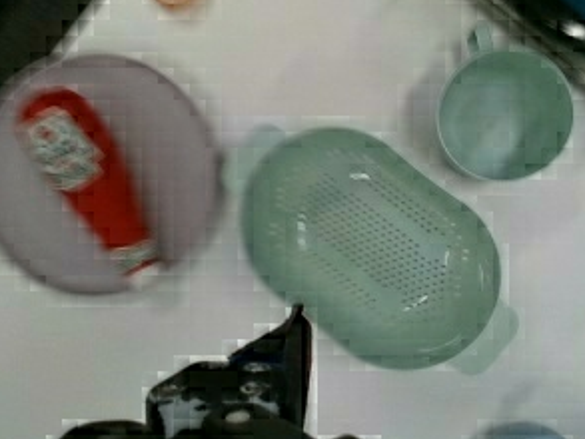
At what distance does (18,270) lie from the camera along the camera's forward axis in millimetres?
623

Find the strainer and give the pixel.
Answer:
(372, 246)

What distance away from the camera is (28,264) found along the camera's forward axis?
0.62 meters

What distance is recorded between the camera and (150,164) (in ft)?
2.01

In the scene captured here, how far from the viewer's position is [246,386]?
0.11 m

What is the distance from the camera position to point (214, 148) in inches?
23.93

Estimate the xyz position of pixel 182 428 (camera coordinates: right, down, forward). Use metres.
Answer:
(-0.018, 0.035, 0.106)

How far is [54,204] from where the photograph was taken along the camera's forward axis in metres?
0.62

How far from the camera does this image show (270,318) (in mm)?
612

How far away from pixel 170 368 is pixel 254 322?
9.3 centimetres

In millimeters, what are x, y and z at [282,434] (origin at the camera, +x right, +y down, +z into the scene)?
(-2, 34, 98)

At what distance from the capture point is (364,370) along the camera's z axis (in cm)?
59.8
